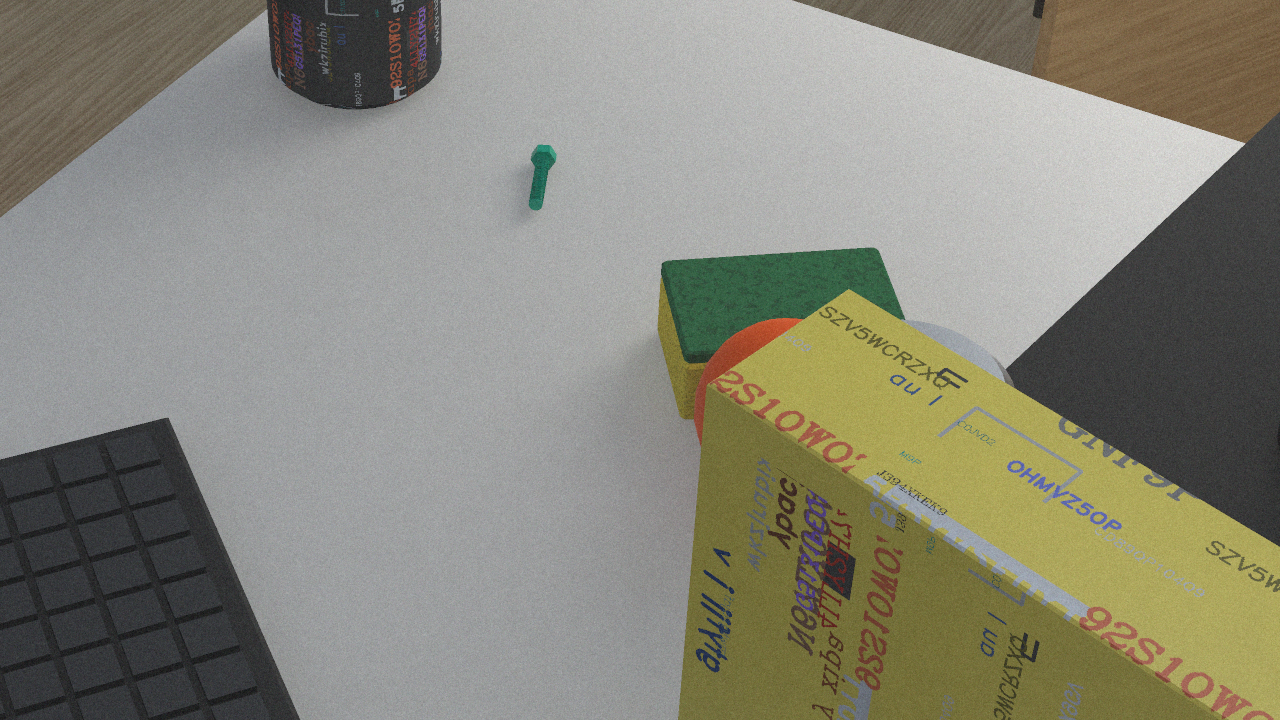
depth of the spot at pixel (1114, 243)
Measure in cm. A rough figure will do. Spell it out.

ninety-five centimetres

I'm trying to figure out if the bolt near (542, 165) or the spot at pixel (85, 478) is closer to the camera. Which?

the spot at pixel (85, 478)

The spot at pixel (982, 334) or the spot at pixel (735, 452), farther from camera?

the spot at pixel (982, 334)

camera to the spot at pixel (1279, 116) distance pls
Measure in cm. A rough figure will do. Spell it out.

one hundred three centimetres

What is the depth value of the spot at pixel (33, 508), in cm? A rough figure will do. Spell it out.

seventy-eight centimetres

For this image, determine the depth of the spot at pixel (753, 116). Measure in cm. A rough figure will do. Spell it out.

one hundred one centimetres

